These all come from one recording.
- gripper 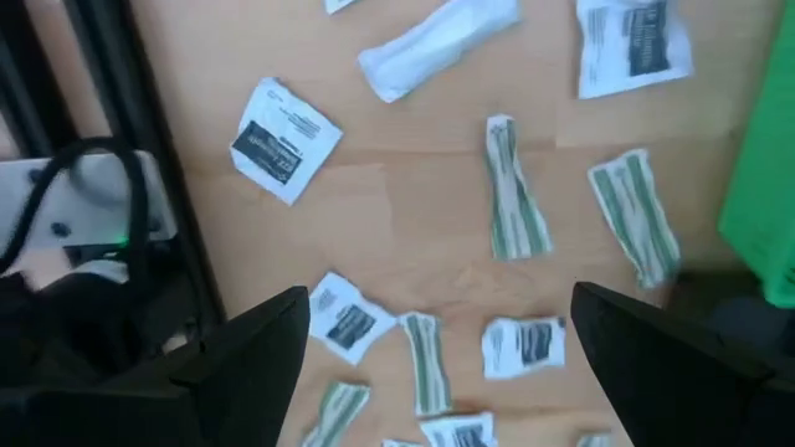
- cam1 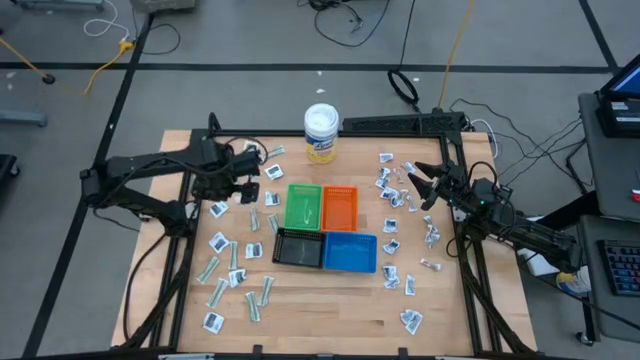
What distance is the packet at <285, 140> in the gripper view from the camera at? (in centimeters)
Around 21.7 cm.
